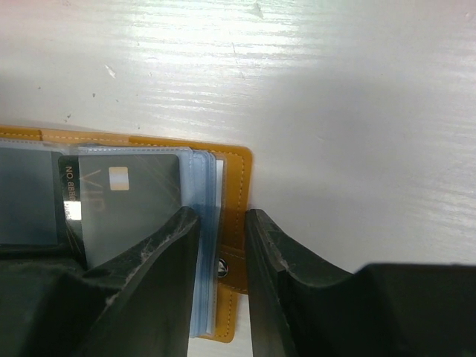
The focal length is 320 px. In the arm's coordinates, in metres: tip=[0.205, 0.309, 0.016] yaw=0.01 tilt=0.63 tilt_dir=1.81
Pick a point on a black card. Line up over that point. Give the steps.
Black card: pixel (120, 187)
Going straight down, the gripper lands at: (221, 216)
Gap right in the image ≈ -0.045 m
Gap up in the image ≈ 0.013 m
Image right, in the arm's axes = (cos(yaw), sin(yaw)) = (cos(0.01), sin(0.01)) = (1.000, 0.010)
Image up, in the arm's axes = (-sin(yaw), cos(yaw)) = (-0.010, 1.000)
Move = gap right * image right + gap up * image up = -0.045 * (1.000, 0.010) + 0.013 * (-0.010, 1.000) = (-0.045, 0.013) m
Target = tip + move = (0.205, 0.309) + (-0.045, 0.013) = (0.160, 0.322) m
Length of the move = sqrt((-0.045)^2 + 0.013^2) = 0.047 m
Lined up before moving (within 0.02 m)? 0.047 >= 0.02, so no
